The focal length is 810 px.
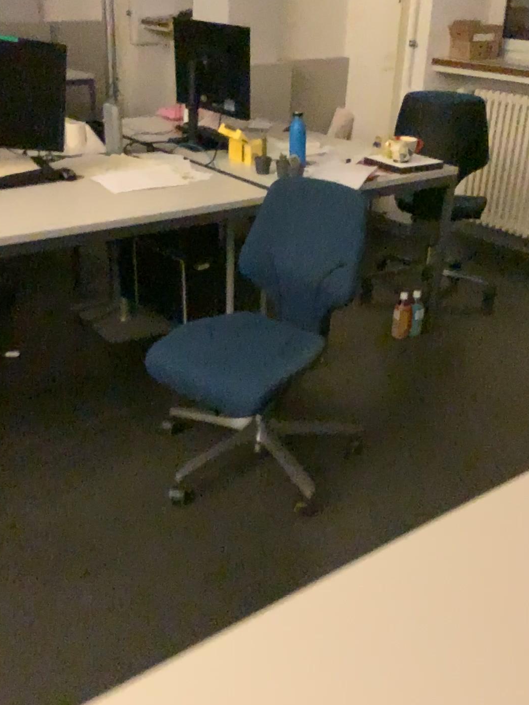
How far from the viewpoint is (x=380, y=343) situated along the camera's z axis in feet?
11.3

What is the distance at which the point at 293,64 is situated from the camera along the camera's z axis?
480cm

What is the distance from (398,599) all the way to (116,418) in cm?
192

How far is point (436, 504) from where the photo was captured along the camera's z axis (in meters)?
2.40

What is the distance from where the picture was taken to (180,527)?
2.27 meters

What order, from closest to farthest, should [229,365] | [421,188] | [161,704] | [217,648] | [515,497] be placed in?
[161,704]
[217,648]
[515,497]
[229,365]
[421,188]

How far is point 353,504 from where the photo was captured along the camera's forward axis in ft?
7.84

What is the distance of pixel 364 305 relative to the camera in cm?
382

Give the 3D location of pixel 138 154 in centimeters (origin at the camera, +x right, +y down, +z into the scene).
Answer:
(-53, -83, 337)

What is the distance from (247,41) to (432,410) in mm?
2504

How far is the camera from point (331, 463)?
8.46 feet

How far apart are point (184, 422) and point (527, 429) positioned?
1190 millimetres

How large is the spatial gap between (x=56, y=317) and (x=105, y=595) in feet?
5.92

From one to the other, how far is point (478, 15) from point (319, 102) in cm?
101

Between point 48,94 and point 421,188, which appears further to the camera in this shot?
point 421,188

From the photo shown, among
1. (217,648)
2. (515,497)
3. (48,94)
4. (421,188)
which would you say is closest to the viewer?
(217,648)

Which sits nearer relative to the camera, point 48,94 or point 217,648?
point 217,648

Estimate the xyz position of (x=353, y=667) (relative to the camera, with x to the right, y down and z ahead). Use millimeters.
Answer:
(99, 350, 905)

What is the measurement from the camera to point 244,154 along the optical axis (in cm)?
322

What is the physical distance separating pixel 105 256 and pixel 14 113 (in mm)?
1327

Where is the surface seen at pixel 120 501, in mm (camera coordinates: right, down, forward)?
(-423, 436, 2371)

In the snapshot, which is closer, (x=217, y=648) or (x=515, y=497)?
(x=217, y=648)

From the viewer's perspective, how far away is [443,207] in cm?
338
